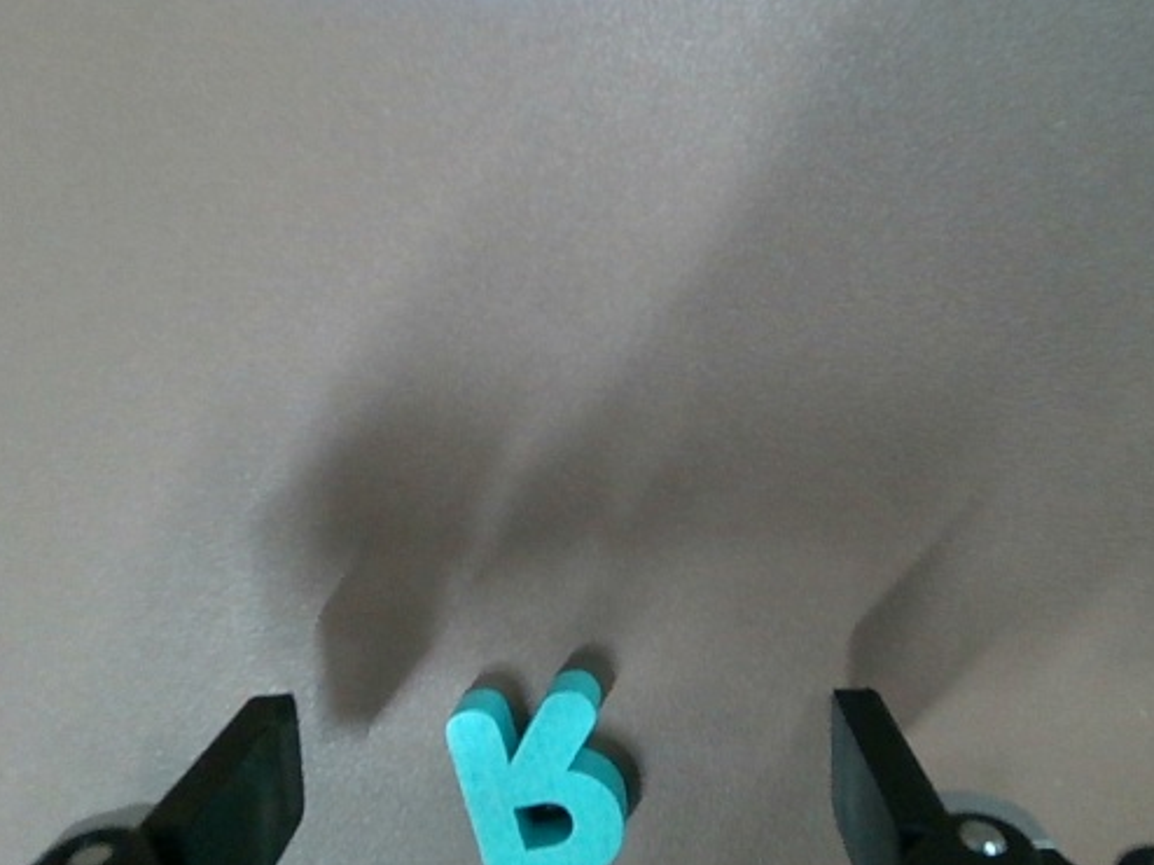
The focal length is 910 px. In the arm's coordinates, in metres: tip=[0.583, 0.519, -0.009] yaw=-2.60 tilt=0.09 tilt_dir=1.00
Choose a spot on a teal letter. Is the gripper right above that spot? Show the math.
Teal letter: pixel (545, 803)
Spot straight below the gripper: (566, 704)
Gap right in the picture ~ -0.003 m
Gap up in the picture ~ -0.015 m
Picture right, in the arm's axes = (cos(yaw), sin(yaw)) = (cos(-2.60), sin(-2.60)) = (-0.857, -0.516)
Picture up, in the arm's axes = (-sin(yaw), cos(yaw)) = (0.516, -0.857)
Move = gap right * picture right + gap up * picture up = -0.003 * (-0.857, -0.516) + (-0.015) * (0.516, -0.857) = (-0.005, 0.014) m
New position = tip + move = (0.583, 0.519) + (-0.005, 0.014) = (0.578, 0.533) m
Distance to move = sqrt((-0.005)**2 + 0.014**2) = 0.015 m
Lined up (within 0.02 m)? 0.015 < 0.02, so yes
